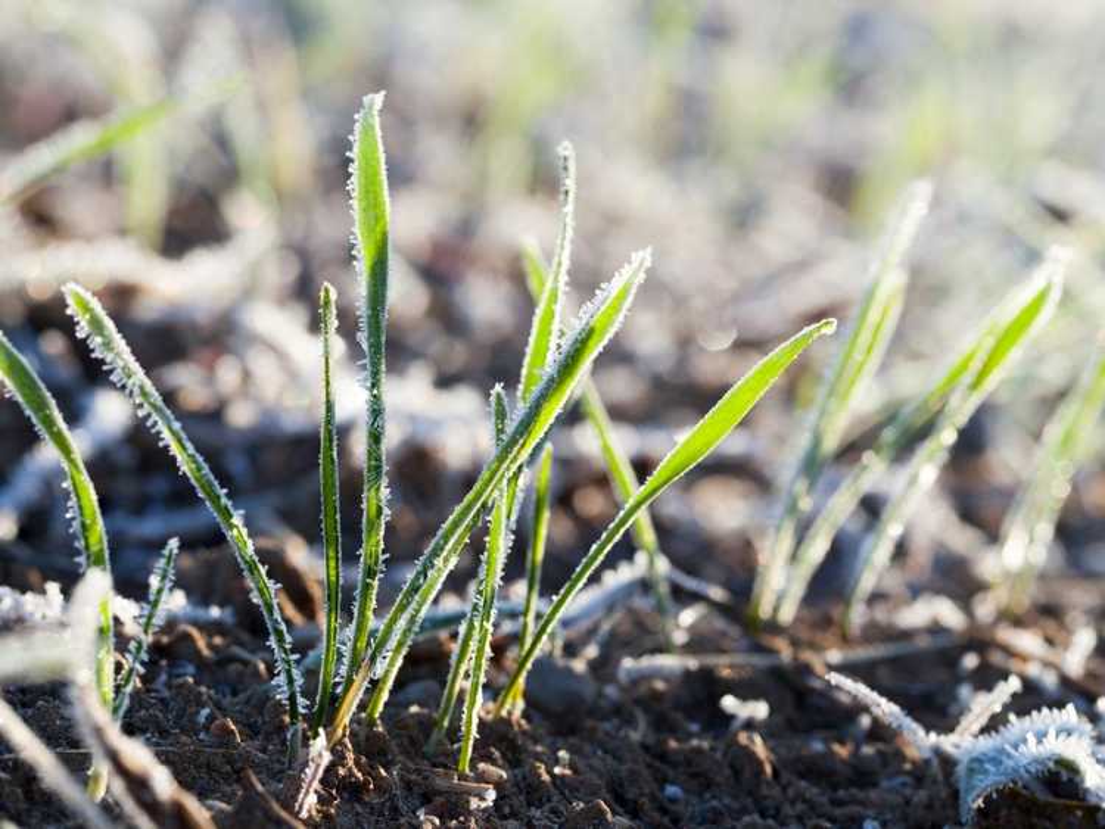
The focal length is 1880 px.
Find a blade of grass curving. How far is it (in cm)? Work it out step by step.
Pixel: (373, 349)
Opposite edges: (346, 694), (377, 93)
Size in pixels = sqrt((377 - 346)^2 + (694 - 93)^2) = 602 px
Actual size: about 9.0 cm
Distance from the camera = focal length * actual size / size in pixels = 1880 * 9.0 / 602 = 28.1 cm
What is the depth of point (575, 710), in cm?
34.1
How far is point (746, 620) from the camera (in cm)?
38.7
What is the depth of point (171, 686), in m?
0.31
